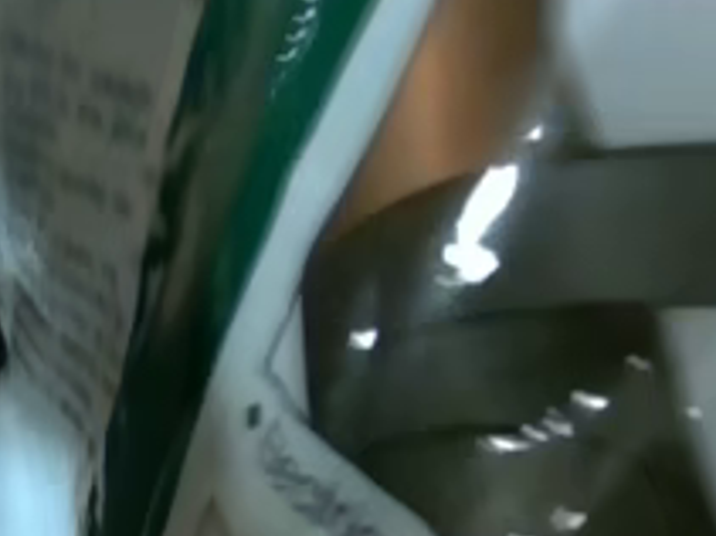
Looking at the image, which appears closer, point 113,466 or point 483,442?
point 483,442

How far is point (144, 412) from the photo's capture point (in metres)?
0.110

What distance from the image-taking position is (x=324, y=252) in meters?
0.095

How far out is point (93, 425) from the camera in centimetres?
11.7

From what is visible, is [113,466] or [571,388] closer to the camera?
[571,388]

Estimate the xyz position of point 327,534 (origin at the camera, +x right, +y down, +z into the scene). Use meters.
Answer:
(-0.003, 0.023, 0.096)

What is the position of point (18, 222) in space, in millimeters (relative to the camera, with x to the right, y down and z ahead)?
(-39, -6, 125)

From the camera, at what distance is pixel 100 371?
4.56 inches

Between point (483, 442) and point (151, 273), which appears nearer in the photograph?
point (483, 442)

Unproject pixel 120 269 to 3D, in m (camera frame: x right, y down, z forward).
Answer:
(-0.025, 0.000, 0.114)

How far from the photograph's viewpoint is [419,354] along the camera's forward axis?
0.091 m

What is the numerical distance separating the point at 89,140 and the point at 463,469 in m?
0.054

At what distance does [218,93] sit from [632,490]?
4.9cm

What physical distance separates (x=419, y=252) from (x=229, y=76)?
2.6 cm

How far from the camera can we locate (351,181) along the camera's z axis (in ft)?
0.305

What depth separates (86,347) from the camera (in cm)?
11.8

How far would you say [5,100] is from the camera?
0.407 feet

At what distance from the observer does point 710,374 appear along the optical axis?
0.082 meters

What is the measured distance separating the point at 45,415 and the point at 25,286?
0.015 metres

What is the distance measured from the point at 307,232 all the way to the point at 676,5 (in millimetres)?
32
